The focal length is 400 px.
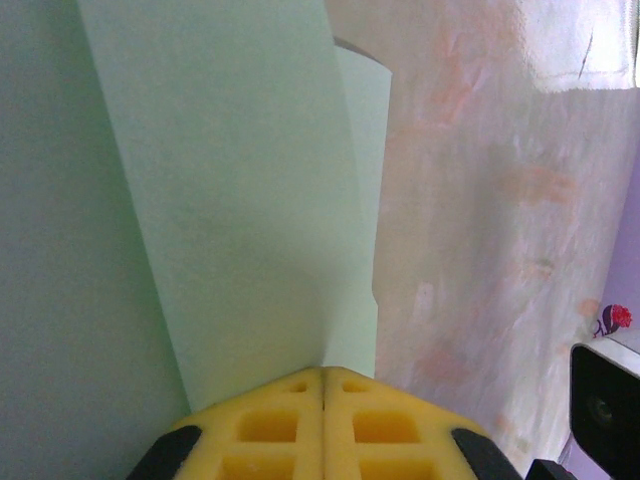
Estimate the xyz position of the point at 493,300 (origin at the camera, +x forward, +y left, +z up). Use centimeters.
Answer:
(18.8, -8.3, -2.9)

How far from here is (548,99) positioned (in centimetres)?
19.1

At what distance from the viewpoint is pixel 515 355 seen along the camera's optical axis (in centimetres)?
23.9

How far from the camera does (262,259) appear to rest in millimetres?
76

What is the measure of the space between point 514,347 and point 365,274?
17.7cm

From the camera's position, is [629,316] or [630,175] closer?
[630,175]

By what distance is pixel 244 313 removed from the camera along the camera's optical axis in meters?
0.076

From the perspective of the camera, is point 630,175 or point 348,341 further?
point 630,175

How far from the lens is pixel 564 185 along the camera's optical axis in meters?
0.246

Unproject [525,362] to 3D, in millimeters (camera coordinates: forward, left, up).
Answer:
(263, -138, -82)

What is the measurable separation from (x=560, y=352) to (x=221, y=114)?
15.63 inches

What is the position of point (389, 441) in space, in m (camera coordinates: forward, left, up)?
(0.072, -0.013, -0.037)

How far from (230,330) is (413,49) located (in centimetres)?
8.2

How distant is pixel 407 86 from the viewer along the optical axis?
0.102m

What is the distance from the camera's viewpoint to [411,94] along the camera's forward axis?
0.104 meters

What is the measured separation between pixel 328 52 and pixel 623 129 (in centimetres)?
43.2

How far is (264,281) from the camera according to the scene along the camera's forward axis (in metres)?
0.078

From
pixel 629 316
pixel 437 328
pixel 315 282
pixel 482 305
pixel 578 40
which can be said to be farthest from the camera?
pixel 629 316

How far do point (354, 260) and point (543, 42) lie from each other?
0.146m

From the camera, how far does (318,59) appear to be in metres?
0.076

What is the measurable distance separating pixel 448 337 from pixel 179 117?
13.2cm

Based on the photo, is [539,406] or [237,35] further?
[539,406]

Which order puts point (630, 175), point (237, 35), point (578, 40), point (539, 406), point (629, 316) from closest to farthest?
1. point (237, 35)
2. point (578, 40)
3. point (539, 406)
4. point (630, 175)
5. point (629, 316)
